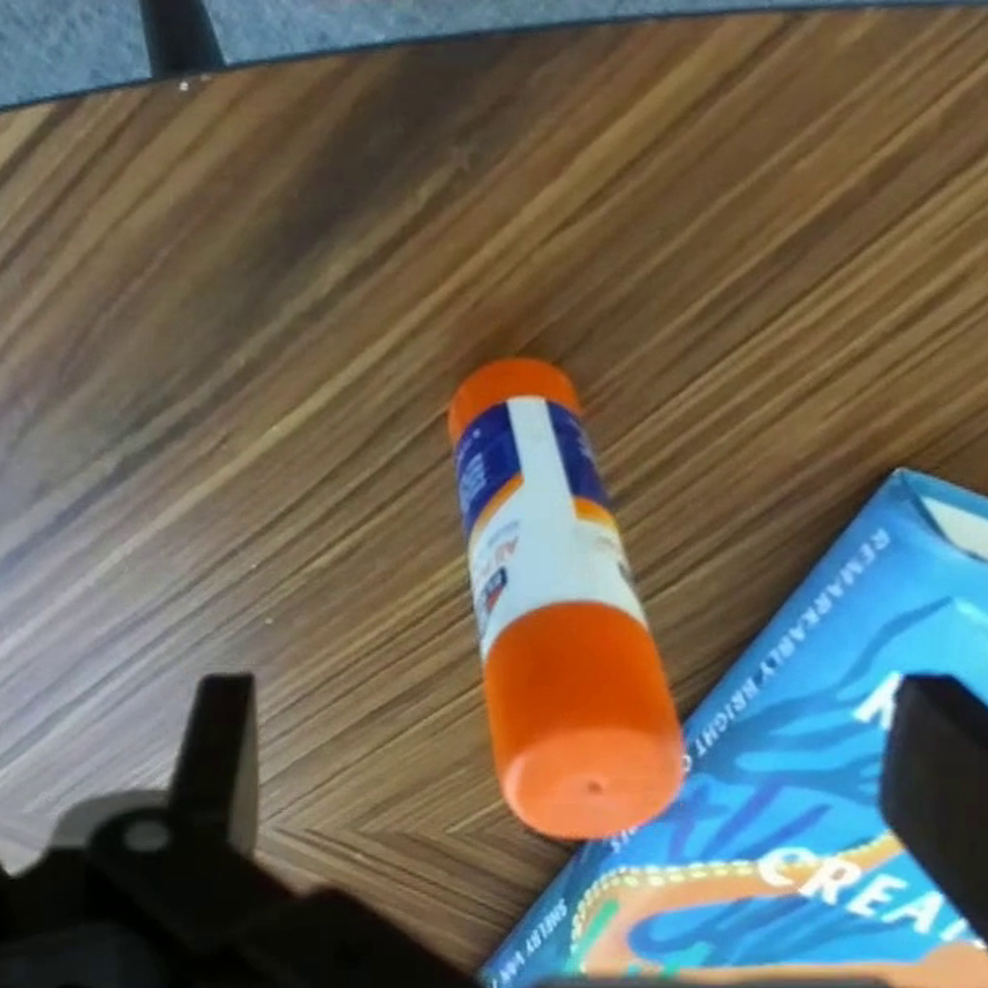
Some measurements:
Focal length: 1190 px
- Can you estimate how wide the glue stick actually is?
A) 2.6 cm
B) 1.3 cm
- A)
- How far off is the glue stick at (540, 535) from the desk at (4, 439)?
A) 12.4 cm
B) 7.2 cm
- A)
